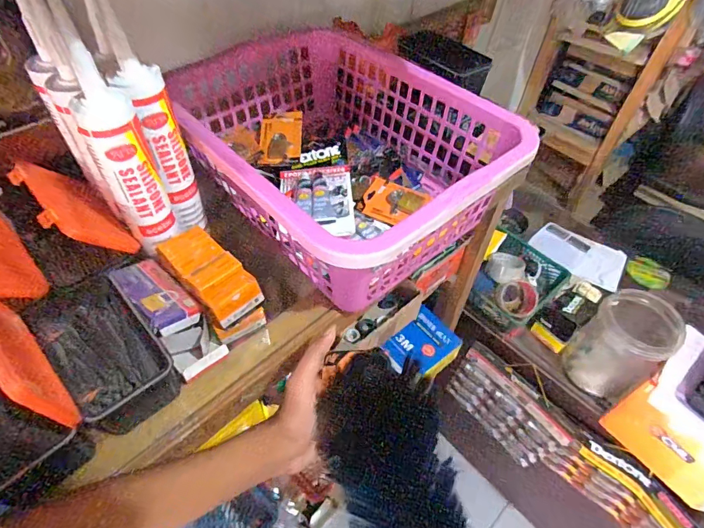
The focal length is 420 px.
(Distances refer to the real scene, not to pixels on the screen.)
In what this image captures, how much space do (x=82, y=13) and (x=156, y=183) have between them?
0.510ft

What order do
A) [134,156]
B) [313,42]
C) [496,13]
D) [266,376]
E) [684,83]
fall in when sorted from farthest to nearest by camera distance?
[684,83]
[496,13]
[313,42]
[266,376]
[134,156]

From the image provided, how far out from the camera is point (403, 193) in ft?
1.848

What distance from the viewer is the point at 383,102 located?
63.3 cm

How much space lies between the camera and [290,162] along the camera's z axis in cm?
58.0

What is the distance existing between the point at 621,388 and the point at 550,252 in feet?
1.340

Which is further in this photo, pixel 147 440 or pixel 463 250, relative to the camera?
pixel 463 250

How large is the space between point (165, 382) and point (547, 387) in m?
0.883

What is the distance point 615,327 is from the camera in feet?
2.832

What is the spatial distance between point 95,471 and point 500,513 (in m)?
1.544

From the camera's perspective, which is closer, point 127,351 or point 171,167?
point 127,351

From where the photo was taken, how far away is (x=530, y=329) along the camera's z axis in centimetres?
98.2

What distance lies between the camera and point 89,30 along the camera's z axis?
1.241ft

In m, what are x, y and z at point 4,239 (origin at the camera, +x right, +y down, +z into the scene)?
(-0.345, -0.024, 0.416)

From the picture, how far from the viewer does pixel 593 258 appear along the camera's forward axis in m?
1.157

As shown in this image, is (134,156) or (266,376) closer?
(134,156)

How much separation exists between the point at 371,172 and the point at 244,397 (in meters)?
0.357

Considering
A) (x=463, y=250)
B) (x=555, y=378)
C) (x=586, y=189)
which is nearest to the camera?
(x=463, y=250)

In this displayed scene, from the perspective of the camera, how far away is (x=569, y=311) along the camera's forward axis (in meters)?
0.925

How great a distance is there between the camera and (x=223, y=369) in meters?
0.434

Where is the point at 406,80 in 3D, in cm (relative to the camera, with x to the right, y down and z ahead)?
(7.5, -25.6, 58.4)

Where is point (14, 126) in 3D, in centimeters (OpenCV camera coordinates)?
(-39.0, -15.9, 48.6)

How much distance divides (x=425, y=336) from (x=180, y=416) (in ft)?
2.265
